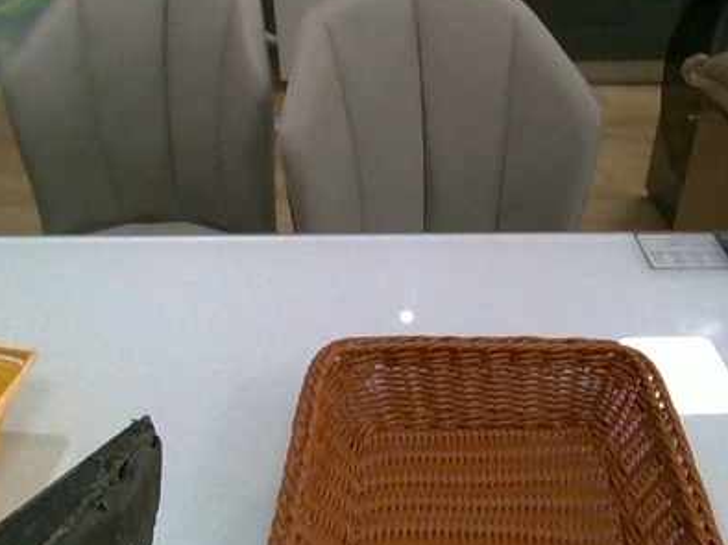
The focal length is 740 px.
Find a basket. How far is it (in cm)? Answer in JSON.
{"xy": [497, 542], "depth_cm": 47.6}
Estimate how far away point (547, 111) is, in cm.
101.1
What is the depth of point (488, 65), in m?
1.013
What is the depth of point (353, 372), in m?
0.539
